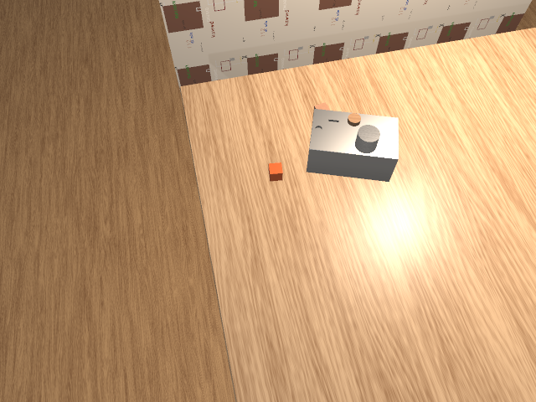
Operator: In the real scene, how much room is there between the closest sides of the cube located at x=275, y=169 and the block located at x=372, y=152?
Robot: About 0.05 metres.
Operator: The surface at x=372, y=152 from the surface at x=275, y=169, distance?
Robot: About 0.19 metres.
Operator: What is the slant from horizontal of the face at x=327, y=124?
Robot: About 2 deg.
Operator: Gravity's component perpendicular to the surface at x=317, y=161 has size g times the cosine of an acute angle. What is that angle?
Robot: About 90 deg.
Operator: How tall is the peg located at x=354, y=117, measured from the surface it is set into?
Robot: About 0.01 metres.
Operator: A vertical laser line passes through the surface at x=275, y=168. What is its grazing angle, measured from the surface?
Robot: About 89 deg.
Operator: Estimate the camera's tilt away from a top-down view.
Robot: About 31 deg.
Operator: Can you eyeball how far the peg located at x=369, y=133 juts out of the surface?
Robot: About 0.03 metres.
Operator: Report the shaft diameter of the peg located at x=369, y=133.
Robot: About 0.04 metres.
